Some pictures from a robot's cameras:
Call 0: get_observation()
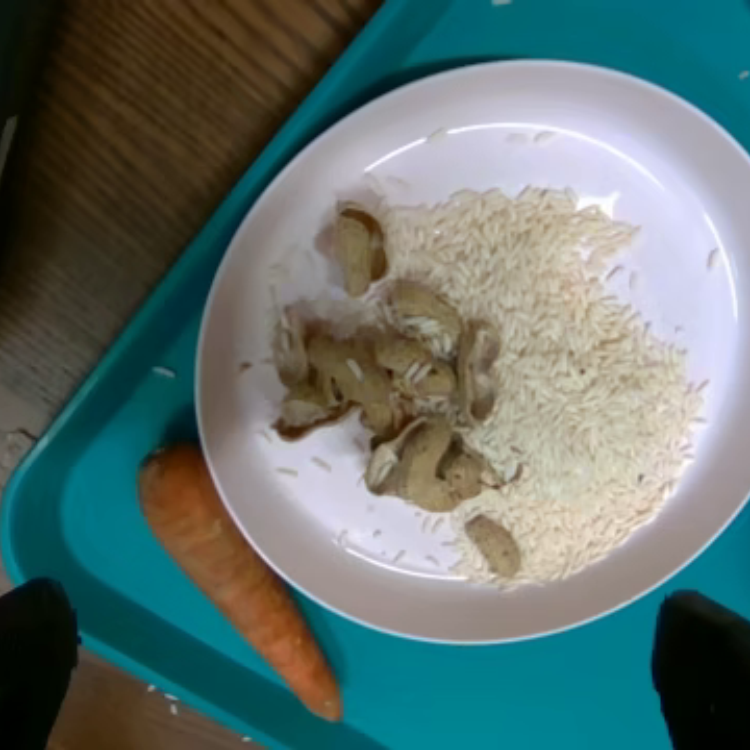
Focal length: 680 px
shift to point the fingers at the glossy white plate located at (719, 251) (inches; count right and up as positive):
[+4, +1]
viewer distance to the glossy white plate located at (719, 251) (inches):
8
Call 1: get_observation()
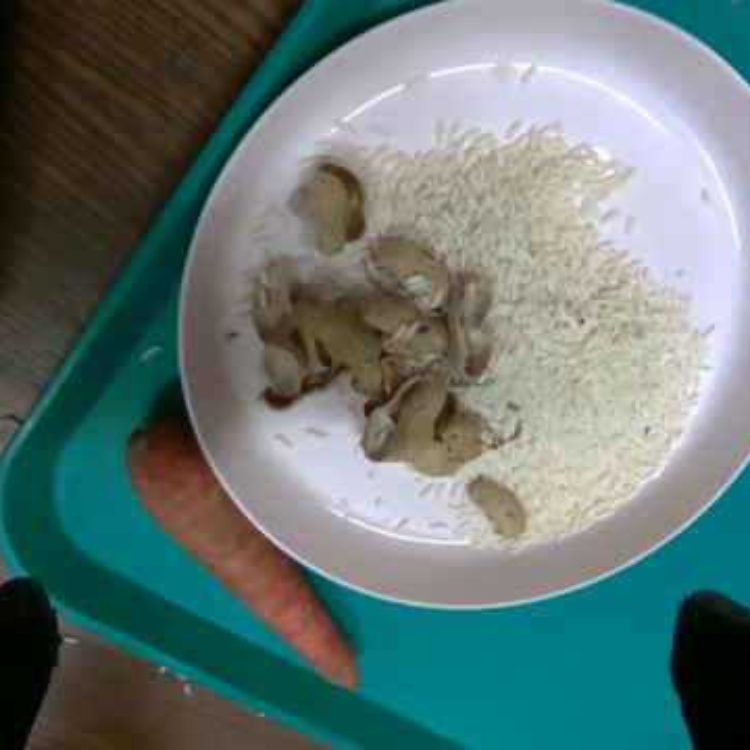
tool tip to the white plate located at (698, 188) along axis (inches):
5
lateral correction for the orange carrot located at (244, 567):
left
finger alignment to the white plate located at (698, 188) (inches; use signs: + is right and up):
[+4, +1]
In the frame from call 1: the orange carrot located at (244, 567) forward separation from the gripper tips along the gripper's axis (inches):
4
